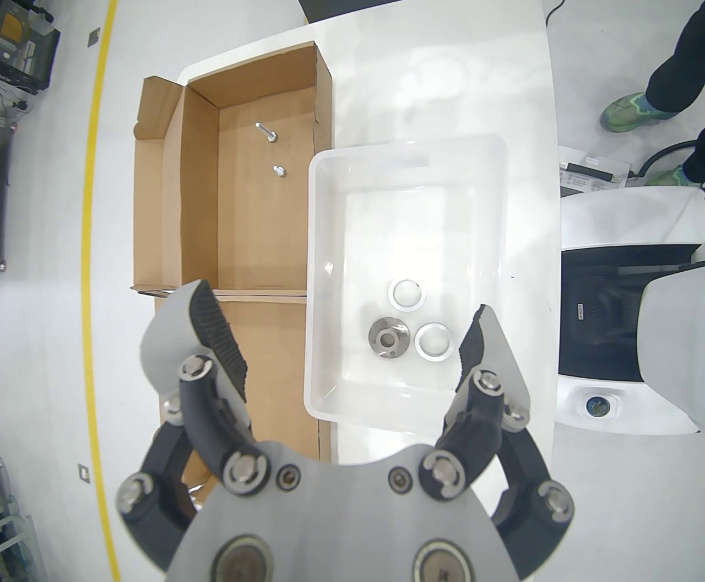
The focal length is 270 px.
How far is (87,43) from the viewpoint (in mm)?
1549

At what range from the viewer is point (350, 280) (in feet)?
1.235

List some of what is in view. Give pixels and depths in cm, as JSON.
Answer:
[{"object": "hub", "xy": [389, 337], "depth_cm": 34.9}]

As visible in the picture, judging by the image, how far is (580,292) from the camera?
2.201 ft

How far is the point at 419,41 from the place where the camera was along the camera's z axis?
1.120ft

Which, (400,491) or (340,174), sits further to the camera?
(340,174)

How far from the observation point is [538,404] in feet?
1.031

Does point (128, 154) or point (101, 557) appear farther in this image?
point (101, 557)

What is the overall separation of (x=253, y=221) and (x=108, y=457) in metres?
2.114

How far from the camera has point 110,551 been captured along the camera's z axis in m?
1.617

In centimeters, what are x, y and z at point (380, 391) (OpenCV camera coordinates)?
(5.1, 13.5, 36.7)

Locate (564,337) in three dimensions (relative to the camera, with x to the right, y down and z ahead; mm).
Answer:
(604, 117, 697)

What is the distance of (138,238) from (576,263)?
1.053 m

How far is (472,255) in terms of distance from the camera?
332mm

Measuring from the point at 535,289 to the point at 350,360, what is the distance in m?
0.254

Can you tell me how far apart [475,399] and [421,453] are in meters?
0.025

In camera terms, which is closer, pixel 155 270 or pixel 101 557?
pixel 155 270

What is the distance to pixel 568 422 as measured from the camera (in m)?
0.609
